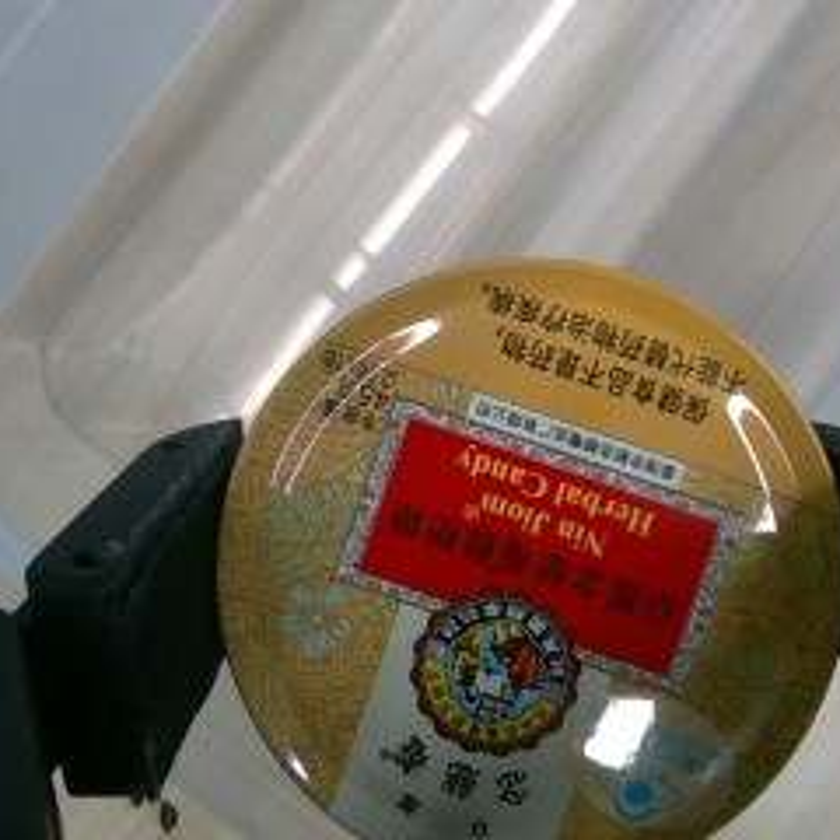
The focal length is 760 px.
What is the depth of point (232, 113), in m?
0.234
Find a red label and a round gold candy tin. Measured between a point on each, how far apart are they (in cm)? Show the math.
Red label: at (491, 519), depth: about 8.0 cm
Round gold candy tin: at (537, 565), depth: about 8.0 cm
Difference in the image plane: about 0.7 cm
Depth difference = 8.0 - 8.0 = 0.0 cm
Total distance = sqrt(difference in the image plane^2 + depth difference^2) = sqrt(0.7^2 + 0.0^2) = 0.7 cm
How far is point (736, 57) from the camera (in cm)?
22.9
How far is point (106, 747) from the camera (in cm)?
6.9
